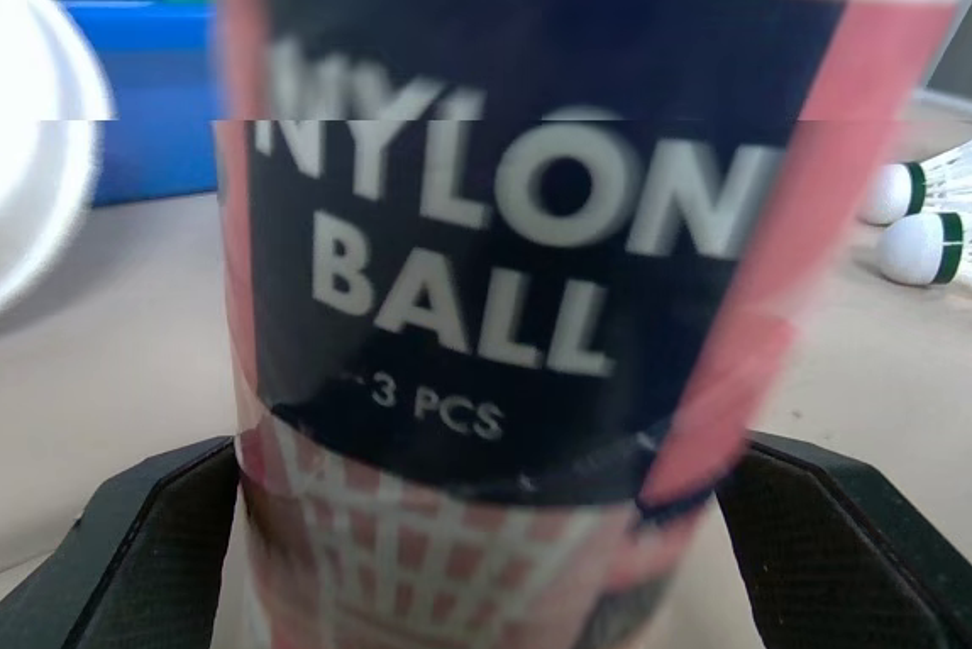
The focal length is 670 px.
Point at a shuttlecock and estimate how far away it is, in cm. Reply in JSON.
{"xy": [928, 248], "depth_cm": 24.3}
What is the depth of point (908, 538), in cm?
6.4
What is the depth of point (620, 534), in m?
0.067
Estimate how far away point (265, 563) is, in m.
0.082
